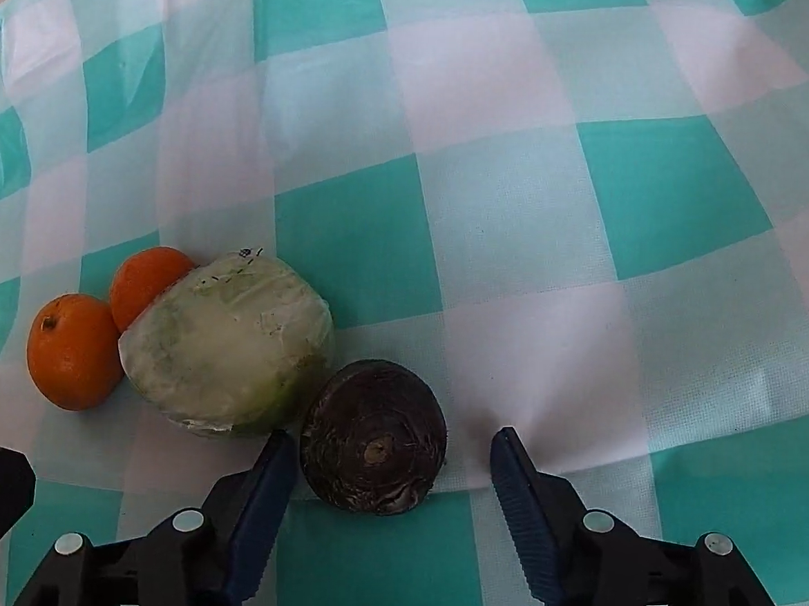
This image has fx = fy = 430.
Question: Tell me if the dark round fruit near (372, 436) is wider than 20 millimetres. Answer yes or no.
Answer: Yes

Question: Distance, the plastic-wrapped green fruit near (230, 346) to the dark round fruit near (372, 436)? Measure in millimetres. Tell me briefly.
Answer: That's roughly 46 millimetres.

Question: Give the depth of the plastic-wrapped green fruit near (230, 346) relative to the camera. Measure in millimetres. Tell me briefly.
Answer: That's 110 millimetres.

